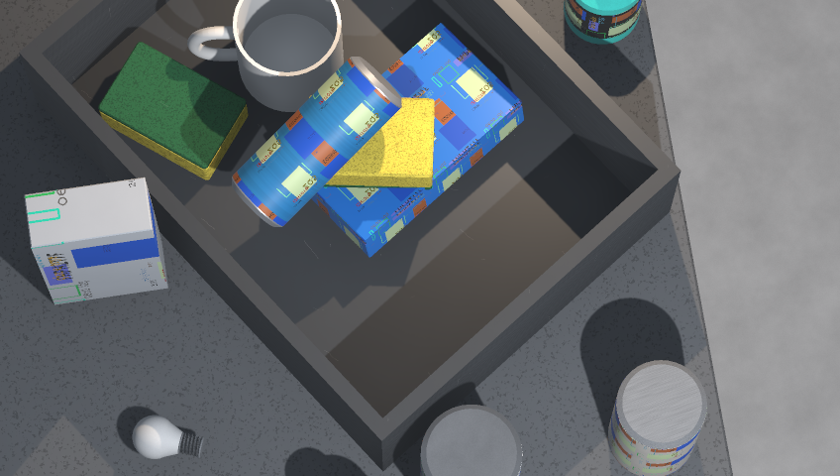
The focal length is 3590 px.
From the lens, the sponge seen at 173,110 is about 2.74 m away.
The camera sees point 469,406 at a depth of 2.62 m.
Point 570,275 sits 2.65 m from the camera.
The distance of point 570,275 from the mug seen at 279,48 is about 0.32 m.
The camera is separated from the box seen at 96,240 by 2.58 m.
